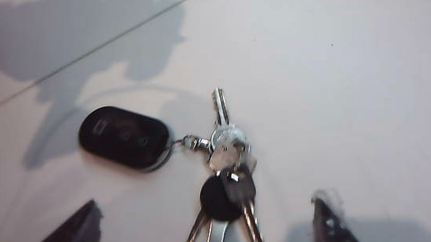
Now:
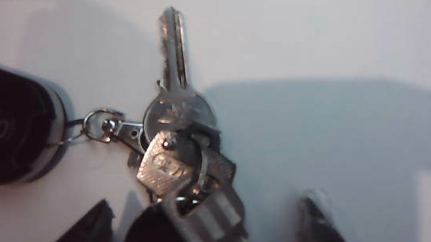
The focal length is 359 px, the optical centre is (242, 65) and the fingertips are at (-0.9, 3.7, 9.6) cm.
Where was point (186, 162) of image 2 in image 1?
[232, 157]
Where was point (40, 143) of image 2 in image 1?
[163, 147]
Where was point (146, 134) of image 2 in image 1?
[212, 145]
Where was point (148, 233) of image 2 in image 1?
[213, 187]
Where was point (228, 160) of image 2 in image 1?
[252, 157]
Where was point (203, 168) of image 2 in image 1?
[239, 159]
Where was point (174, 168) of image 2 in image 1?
[226, 160]
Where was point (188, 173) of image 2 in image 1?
[233, 162]
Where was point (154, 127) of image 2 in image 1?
[216, 141]
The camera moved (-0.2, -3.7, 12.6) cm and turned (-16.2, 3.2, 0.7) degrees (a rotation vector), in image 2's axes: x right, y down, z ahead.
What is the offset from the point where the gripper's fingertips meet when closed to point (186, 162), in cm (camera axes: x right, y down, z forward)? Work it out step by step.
In image 1: (232, 157)
Lens distortion: small
Corrected for the turn = (232, 157) rotated by (16.2, -3.2, -0.7) degrees = (213, 54)
Disparity in y = 54 − 162 = -108 px
Pixels from centre = 54 − 65 = -11 px
Depth = (focal length × move down − pixels from centre × move ahead) ÷ disparity = (359 × (-3.7) − (-11) × 12.6) ÷ (-108) = (-1328.3 − (-138.6)) ÷ (-108) = -1189.7 ÷ (-108) = 11.0 cm
Right of the camera = (x − centre x) × depth ÷ focal length = (186 − 242) × 11.0 ÷ 359 = -1.7 cm
Down from the camera = (y − centre y) × depth ÷ focal length = (162 − 65) × 11.0 ÷ 359 = 3.0 cm
Offset = (right, down, depth) − fingertips = (-1.7, 3.0, 11.0) − (-0.9, 3.7, 9.6) = (-0.8, -0.7, 1.4) cm
Is that point where the fingertips would close? no
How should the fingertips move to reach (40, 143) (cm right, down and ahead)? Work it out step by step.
In image 1: (163, 147)
Lens distortion: small
Corrected for the turn = (163, 147) rotated by (16.2, -3.2, -0.7) degrees = (144, 46)
Disparity in x = 144 − 40 = 104 px
Pixels from centre = 144 − 242 = -98 px
Depth = (focal length × move right − pixels from centre × move ahead) ÷ disparity = (359 × (-0.2) − (-98) × 12.6) ÷ 104 = (-71.8 − (-1234.8)) ÷ 104 = 1163 ÷ 104 = 11.2 cm
Right of the camera = (x − centre x) × depth ÷ focal length = (40 − 242) × 11.2 ÷ 359 = -6.3 cm
Down from the camera = (y − centre y) × depth ÷ focal length = (143 − 65) × 11.2 ÷ 359 = 2.4 cm
Offset = (right, down, depth) − fingertips = (-6.3, 2.4, 11.2) − (-0.9, 3.7, 9.6) = (-5.4, -1.3, 1.6) cm
Is that point where the fingertips would close? no
